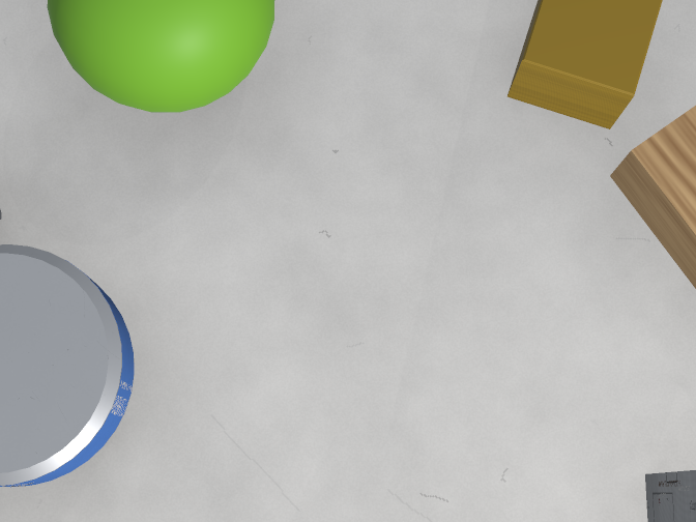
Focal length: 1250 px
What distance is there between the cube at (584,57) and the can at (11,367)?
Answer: 23.1cm
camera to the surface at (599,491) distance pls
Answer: 46.3cm
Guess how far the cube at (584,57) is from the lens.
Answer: 45.0cm
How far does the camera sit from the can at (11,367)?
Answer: 43.5cm
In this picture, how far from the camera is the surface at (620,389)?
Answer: 47.0cm
